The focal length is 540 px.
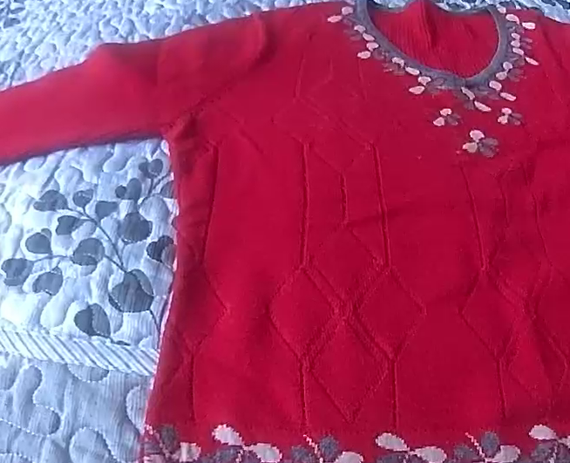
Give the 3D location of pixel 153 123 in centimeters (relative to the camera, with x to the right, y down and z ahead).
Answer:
(-10.0, -8.5, 39.9)

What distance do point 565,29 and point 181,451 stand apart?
538mm

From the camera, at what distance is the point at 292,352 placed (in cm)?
26.7

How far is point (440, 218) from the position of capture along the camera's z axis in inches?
12.75

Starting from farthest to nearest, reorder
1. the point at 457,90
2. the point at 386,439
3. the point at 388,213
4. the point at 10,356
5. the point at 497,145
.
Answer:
1. the point at 457,90
2. the point at 497,145
3. the point at 388,213
4. the point at 10,356
5. the point at 386,439

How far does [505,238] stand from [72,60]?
415mm

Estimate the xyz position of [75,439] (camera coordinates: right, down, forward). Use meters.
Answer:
(-0.107, 0.103, 0.241)

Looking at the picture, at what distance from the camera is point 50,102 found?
0.43m

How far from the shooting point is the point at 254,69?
1.458 ft

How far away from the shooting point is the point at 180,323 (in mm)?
280

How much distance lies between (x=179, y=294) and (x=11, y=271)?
0.12m

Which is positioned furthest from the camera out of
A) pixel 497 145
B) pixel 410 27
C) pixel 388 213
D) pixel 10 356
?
pixel 410 27

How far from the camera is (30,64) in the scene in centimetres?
48.2

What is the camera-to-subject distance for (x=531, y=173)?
354mm

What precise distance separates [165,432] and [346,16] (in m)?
0.43

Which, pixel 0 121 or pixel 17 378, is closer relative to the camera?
pixel 17 378

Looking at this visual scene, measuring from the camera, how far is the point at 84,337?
0.917 feet

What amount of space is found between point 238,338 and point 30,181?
8.29 inches

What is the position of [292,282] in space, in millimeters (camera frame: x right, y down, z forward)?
(4, 28, 295)

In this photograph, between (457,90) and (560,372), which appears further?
(457,90)

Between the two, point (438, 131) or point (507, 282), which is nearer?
point (507, 282)

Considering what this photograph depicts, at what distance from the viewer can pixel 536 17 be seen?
490mm

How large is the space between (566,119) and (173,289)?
0.34 m
